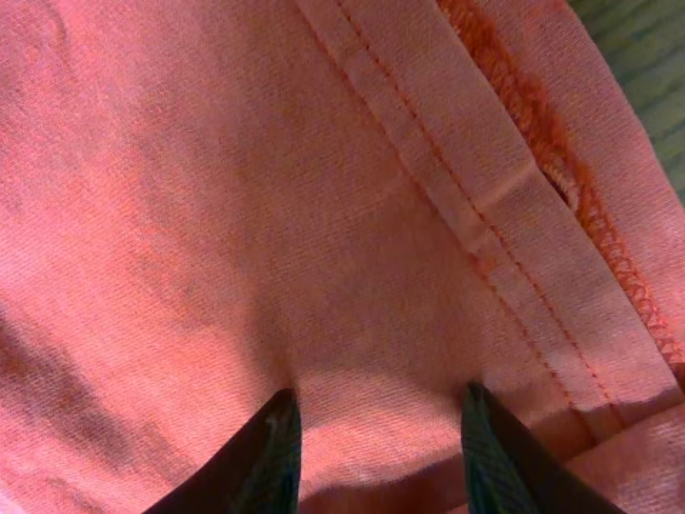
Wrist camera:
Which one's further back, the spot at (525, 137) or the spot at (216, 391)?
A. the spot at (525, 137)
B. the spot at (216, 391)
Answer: B.
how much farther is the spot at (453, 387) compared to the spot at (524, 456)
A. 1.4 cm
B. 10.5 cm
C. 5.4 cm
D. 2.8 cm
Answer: D.
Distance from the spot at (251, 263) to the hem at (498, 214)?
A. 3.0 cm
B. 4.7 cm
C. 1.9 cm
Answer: B.
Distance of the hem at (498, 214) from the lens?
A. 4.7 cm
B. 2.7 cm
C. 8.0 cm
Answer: C.
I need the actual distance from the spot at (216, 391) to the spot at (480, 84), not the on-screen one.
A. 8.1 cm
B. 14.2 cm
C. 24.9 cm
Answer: A.
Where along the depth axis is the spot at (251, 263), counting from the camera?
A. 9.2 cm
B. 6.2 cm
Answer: A.
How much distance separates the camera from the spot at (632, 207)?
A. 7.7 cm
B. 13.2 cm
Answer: A.
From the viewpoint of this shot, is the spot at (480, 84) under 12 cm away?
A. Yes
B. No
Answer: A.
